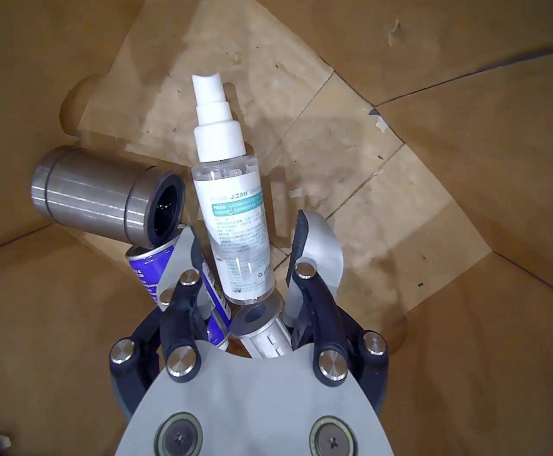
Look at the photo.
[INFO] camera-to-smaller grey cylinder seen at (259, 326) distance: 140 millimeters
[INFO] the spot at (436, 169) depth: 120 millimeters
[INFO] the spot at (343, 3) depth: 66 millimeters
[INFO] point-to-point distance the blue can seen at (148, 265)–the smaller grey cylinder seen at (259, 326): 80 millimeters
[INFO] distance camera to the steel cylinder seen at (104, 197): 113 millimeters
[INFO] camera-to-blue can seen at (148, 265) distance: 125 millimeters
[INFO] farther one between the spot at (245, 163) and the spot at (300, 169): the spot at (300, 169)
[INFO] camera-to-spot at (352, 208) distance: 142 millimeters
